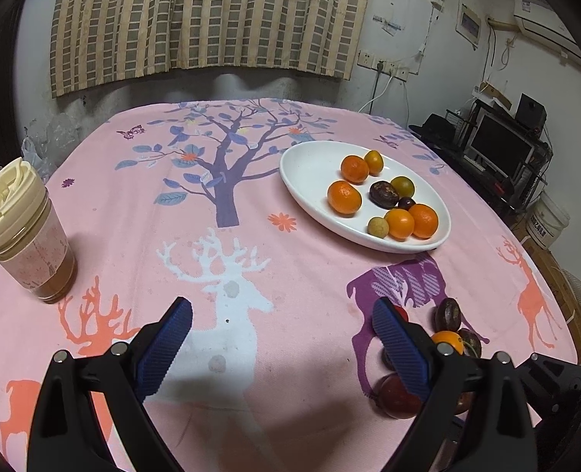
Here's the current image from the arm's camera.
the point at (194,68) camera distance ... 78.1 centimetres
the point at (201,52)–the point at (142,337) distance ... 97.0 centimetres
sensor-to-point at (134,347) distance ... 6.6 centimetres
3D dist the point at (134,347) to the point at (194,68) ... 111.3 centimetres
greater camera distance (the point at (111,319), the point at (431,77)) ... the point at (431,77)
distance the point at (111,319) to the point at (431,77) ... 169.3 centimetres
